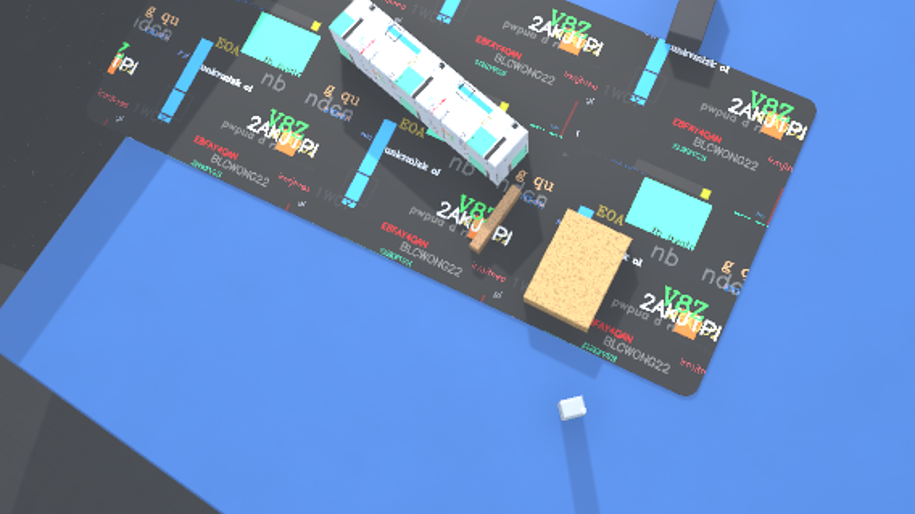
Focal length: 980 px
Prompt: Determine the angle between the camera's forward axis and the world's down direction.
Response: 12°

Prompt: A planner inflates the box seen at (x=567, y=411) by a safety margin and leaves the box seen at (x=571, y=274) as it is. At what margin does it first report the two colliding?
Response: 2.0 inches

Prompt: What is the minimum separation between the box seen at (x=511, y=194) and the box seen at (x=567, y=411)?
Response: 5.2 inches

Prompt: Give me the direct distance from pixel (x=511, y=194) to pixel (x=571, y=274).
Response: 3.1 inches

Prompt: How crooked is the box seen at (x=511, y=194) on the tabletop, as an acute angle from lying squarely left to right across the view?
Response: 55°

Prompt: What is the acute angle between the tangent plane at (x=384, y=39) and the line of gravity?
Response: 90°

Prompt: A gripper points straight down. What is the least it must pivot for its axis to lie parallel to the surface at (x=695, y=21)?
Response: 90°

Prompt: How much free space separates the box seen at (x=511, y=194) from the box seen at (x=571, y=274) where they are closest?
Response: 1.6 inches

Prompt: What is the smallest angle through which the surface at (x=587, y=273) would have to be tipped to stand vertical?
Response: 90°

